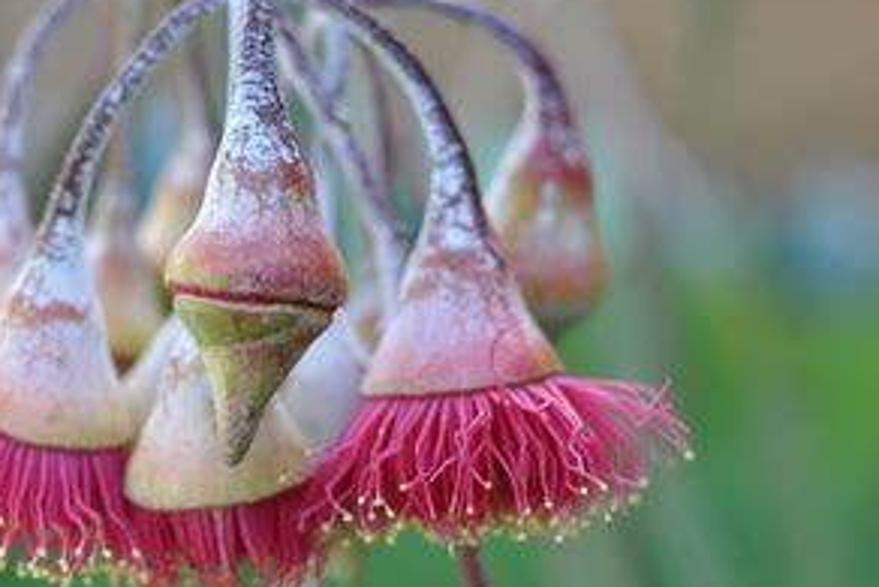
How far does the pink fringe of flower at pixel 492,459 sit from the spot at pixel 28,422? Roughly 3.5cm
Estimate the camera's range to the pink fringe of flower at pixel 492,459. Roughly 23.3cm
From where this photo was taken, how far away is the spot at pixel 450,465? Roughly 23.0cm
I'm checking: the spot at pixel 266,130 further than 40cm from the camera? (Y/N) N
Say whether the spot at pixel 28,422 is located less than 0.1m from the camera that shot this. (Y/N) N
